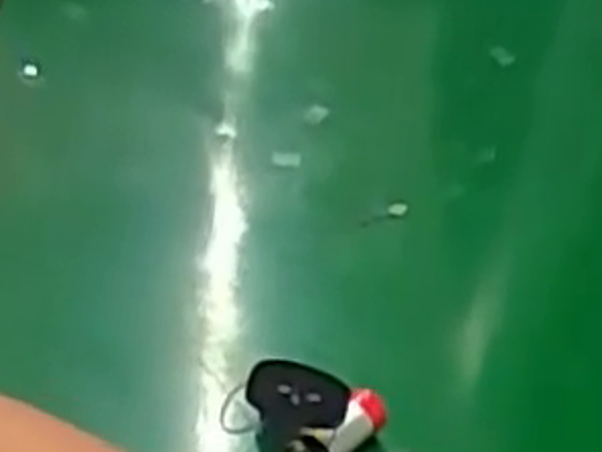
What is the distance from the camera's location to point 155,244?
21.15 inches

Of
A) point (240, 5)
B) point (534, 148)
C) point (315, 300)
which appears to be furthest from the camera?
point (240, 5)

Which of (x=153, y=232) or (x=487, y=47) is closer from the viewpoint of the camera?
(x=153, y=232)

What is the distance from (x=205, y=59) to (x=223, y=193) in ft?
0.32

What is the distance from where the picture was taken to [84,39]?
646 millimetres

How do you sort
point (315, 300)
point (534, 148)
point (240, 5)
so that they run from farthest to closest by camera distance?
point (240, 5), point (534, 148), point (315, 300)

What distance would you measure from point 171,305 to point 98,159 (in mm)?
84

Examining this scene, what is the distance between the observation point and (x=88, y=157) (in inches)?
22.58

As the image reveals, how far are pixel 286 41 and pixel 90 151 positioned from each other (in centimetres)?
14.5

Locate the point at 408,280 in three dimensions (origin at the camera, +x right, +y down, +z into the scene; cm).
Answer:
(4.3, 2.2, 54.3)

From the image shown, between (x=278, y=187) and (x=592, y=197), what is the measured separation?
0.436ft

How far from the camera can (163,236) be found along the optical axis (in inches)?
21.18

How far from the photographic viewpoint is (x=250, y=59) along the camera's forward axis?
66.5cm

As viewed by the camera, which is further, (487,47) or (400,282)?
(487,47)

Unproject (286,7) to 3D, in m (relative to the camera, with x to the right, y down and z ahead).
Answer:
(-0.006, -0.108, 0.693)

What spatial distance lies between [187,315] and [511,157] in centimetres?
16.8

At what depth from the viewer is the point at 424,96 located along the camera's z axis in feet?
2.08

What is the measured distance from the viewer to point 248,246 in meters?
0.54

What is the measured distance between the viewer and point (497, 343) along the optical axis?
529mm

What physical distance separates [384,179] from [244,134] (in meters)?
0.06

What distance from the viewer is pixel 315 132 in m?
0.60

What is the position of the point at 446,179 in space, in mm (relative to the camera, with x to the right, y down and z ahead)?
(62, -20, 582)

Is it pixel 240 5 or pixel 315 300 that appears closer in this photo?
pixel 315 300
